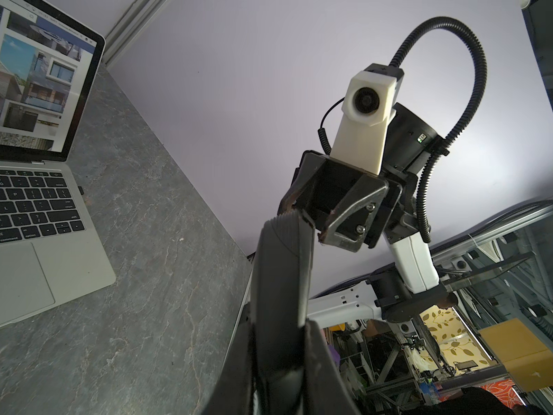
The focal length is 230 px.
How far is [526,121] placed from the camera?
0.637 m

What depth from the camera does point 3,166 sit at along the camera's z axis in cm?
31.7

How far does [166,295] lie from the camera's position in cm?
45.8

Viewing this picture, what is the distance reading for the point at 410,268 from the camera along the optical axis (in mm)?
397

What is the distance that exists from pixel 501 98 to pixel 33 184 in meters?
1.024

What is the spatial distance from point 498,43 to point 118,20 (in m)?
0.969

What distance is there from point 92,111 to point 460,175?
38.34 inches

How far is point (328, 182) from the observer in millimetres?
205

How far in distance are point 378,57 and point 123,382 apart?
82.6 centimetres

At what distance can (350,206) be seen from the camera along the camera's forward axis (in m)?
0.155

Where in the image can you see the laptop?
(81, 273)

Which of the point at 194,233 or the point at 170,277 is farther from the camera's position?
the point at 194,233

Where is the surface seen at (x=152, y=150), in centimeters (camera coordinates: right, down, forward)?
(-33.8, -14.4, 62.5)

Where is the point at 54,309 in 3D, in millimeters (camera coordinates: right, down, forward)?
(-295, 126, 305)

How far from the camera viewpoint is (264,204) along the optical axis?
2.507 feet

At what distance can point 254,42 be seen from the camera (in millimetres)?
621

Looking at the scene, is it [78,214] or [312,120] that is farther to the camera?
[312,120]

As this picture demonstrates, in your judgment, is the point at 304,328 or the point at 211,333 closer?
the point at 304,328
